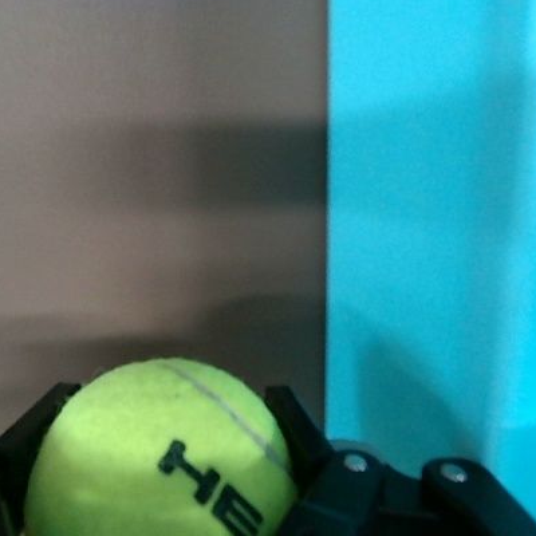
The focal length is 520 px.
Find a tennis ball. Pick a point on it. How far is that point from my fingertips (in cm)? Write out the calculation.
Where the fingertips would meet: pixel (176, 405), depth ≈ 16.4 cm
Tennis ball: pixel (161, 449), depth ≈ 10.7 cm
Forward = object depth − fingertip depth = 10.7 − 16.4 = -5.7 cm
Right of the fingertips ≈ 0.1 cm
Down from the fingertips ≈ -1.1 cm
Distance = √(forward² + right² + down²) = √((-5.7)² + 0.1² + (-1.1)²) = 5.8 cm
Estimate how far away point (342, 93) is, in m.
0.168
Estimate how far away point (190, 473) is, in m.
0.104
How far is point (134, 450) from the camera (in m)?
0.107
